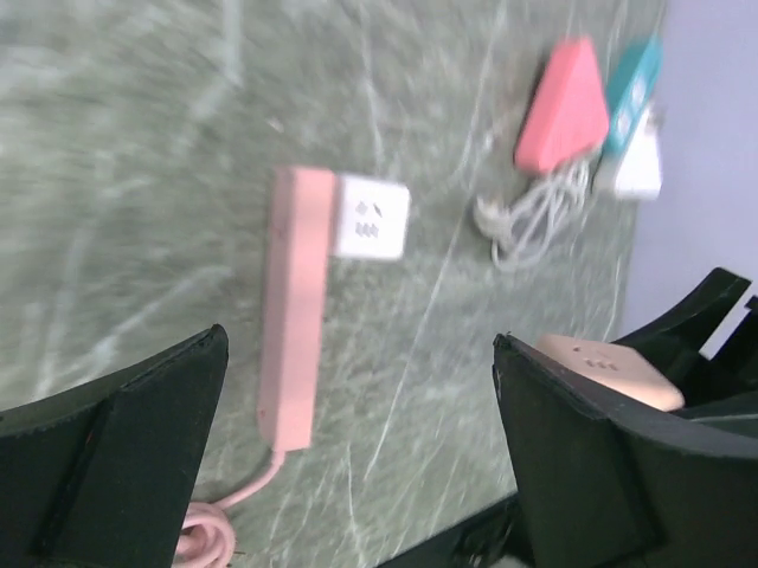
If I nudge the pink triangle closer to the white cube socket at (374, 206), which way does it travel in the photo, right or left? Left.
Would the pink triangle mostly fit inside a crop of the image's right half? Yes.
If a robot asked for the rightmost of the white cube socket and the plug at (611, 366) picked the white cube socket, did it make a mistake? Yes.
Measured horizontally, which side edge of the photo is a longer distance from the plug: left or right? Left.
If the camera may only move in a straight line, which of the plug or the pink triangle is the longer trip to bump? The pink triangle.
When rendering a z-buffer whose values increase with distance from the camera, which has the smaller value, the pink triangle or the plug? The plug.
